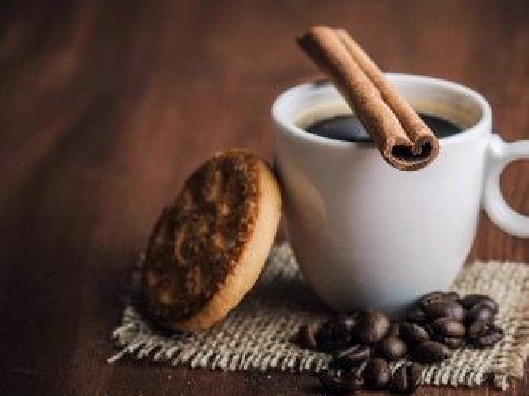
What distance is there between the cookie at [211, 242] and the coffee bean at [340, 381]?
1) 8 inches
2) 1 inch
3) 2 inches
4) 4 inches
3
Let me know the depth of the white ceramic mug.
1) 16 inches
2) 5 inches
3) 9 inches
1
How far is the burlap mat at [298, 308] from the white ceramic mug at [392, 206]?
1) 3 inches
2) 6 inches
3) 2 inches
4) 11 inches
3
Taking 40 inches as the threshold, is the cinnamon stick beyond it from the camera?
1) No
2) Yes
1
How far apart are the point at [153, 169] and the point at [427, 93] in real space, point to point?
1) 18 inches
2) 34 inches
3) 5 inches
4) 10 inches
3
